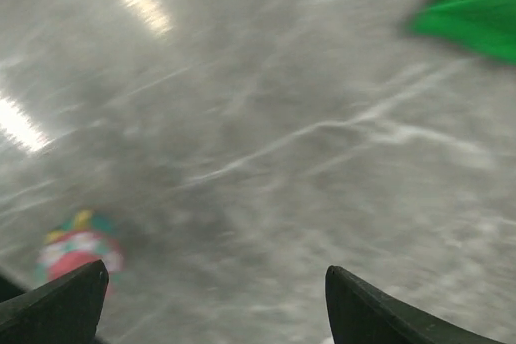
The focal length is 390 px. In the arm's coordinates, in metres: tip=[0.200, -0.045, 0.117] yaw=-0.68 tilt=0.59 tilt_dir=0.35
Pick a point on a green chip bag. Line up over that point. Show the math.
Green chip bag: pixel (501, 20)
Going straight down, the gripper lands at: (164, 189)
Error right in the picture ≈ 0.200 m
Error up in the picture ≈ 0.100 m
Picture right, in the arm's axes = (cos(yaw), sin(yaw)) = (cos(-0.68), sin(-0.68)) = (0.778, -0.629)
Picture up, in the arm's axes = (-sin(yaw), cos(yaw)) = (0.629, 0.778)
Move = error right × picture right + error up × picture up = 0.200 × (0.778, -0.629) + 0.100 × (0.629, 0.778) = (0.219, -0.048) m
Goal = tip + move = (0.200, -0.045) + (0.219, -0.048) = (0.419, -0.093) m
Length of the move = √(0.219² + (-0.048)²) = 0.224 m
Lined up before the move (within 0.02 m)? 0.224 ≥ 0.02, so no
